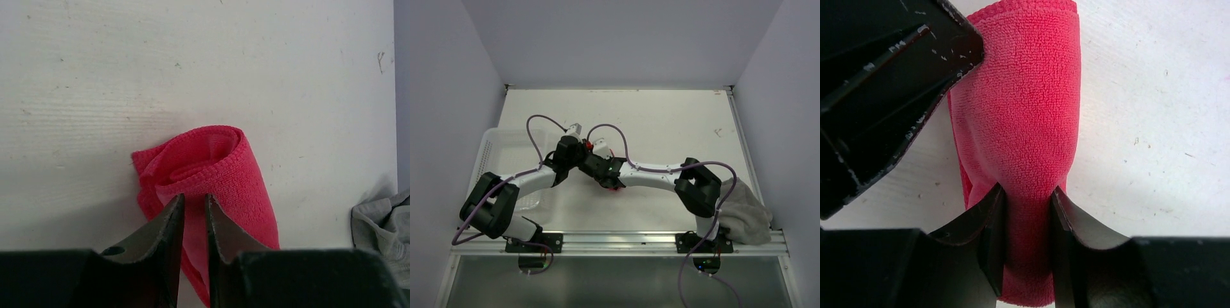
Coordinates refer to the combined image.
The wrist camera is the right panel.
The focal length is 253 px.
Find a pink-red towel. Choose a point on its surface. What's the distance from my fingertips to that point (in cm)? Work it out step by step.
Where the fingertips would meet: pixel (1027, 188), depth ≈ 14.9 cm
Pink-red towel: pixel (1025, 115), depth ≈ 11.5 cm
Ahead = object depth - fingertip depth = 11.5 - 14.9 = -3.4 cm
Right of the fingertips ≈ -0.1 cm
Down from the fingertips ≈ -3.7 cm
Straight-line distance = sqrt(ahead^2 + right^2 + down^2) = sqrt((-3.4)^2 + (-0.1)^2 + (-3.7)^2) = 5.0 cm
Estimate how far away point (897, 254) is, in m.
0.032
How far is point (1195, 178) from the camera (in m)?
0.252
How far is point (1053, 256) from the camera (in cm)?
11.9
